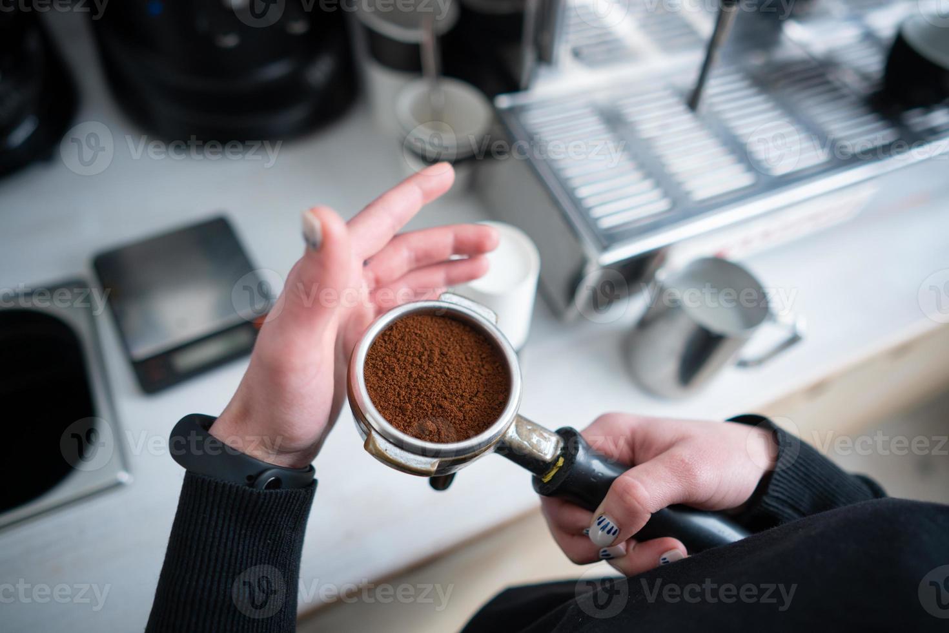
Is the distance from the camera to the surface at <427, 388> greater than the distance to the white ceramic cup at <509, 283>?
nope

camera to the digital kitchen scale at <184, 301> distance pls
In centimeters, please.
50.1 centimeters, roughly.

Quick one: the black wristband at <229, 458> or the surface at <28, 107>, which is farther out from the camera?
It's the surface at <28, 107>.

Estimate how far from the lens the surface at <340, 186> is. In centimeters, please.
It's 63.8 centimeters away.

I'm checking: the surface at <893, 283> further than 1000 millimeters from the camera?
nope

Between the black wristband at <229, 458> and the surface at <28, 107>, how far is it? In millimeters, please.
Estimated: 372 millimeters.

